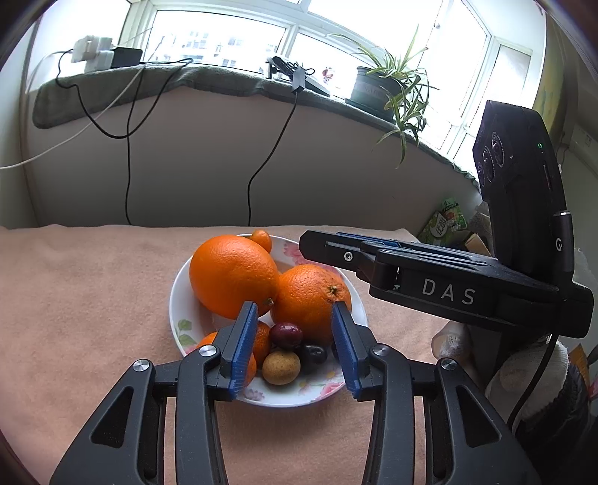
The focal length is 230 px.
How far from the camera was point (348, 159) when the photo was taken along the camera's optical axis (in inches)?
17.98

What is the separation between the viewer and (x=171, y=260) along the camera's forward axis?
0.737ft

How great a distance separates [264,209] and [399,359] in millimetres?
425

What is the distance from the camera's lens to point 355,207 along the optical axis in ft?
1.852

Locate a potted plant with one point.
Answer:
(388,90)

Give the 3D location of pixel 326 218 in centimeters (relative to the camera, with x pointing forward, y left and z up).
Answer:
(55.3, -7.9, 7.2)

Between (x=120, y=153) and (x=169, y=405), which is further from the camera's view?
(x=120, y=153)

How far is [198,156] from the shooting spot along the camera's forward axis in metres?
0.336

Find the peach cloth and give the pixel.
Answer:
(82,306)

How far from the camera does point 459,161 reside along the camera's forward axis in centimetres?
157.8

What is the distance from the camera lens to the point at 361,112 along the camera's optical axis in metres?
0.393

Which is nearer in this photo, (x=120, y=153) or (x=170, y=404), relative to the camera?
(x=170, y=404)

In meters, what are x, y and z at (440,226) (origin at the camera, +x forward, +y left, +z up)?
(0.720, -0.540, 0.078)

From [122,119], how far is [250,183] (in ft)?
0.869

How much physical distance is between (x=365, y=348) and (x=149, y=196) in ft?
1.344

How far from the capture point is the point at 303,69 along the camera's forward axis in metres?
0.320

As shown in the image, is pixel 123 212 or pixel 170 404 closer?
pixel 170 404

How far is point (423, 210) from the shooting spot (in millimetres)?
705

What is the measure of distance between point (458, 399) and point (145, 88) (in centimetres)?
43.3

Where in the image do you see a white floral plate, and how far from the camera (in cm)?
[177, 298], 16.6 cm
